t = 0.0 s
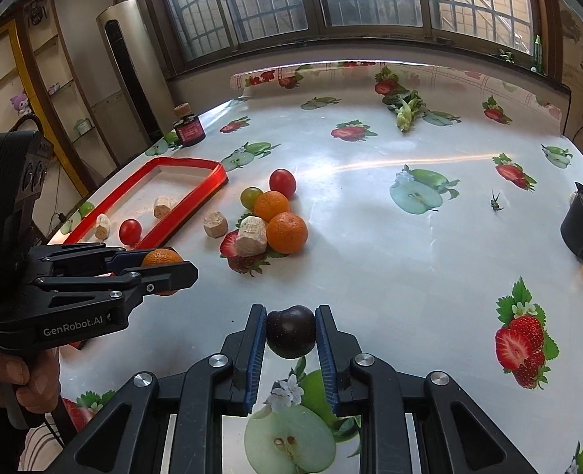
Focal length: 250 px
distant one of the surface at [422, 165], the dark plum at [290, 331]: The surface at [422, 165].
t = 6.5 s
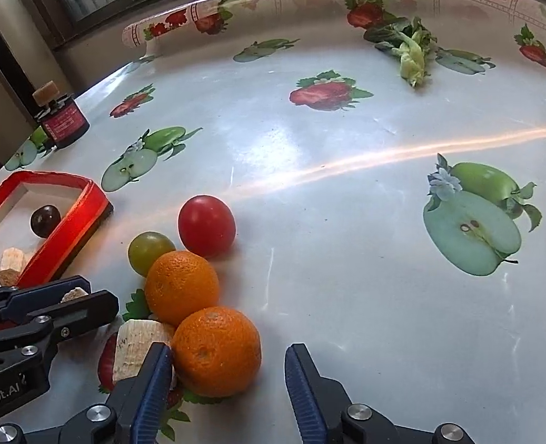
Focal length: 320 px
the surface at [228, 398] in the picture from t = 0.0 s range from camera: 6.0 cm.
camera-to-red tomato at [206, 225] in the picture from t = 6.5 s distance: 15.8 cm.
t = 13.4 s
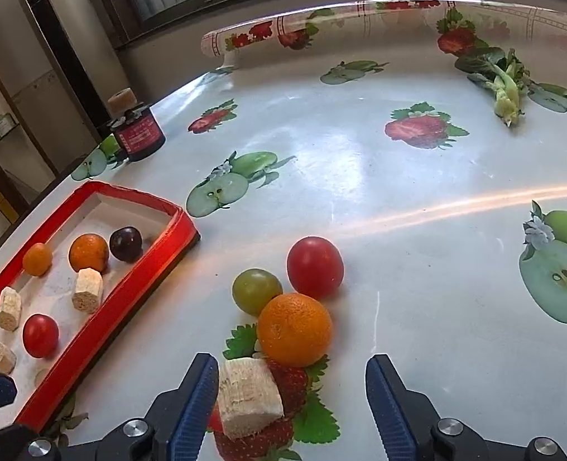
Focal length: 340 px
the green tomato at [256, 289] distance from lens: 17.6 cm.
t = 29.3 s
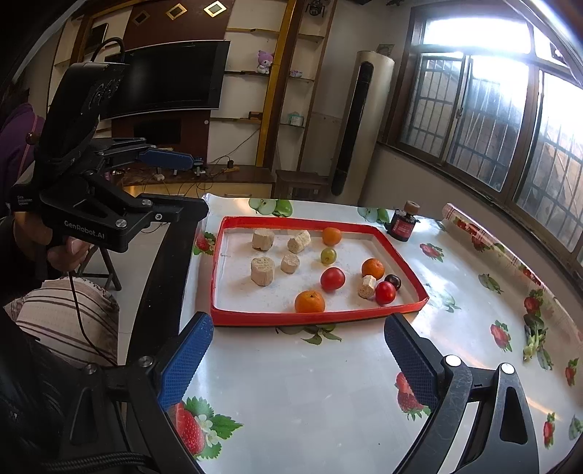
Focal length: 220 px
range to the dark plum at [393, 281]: 31.9 cm.
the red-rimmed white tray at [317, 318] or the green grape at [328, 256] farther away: The green grape.
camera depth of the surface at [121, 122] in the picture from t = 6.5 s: 35.3 cm.
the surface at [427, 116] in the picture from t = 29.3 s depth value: 160.0 cm.
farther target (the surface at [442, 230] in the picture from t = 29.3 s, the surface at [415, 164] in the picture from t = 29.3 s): The surface at [415, 164] in the picture from t = 29.3 s.
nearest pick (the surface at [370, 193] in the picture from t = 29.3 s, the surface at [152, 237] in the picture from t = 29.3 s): The surface at [152, 237] in the picture from t = 29.3 s.
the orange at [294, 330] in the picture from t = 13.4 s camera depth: 14.4 cm.
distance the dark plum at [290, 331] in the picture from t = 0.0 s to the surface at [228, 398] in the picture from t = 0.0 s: 5.5 cm.
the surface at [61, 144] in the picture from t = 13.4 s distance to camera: 181.2 cm.
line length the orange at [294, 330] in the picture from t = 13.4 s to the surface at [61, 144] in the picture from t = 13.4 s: 227.0 cm.
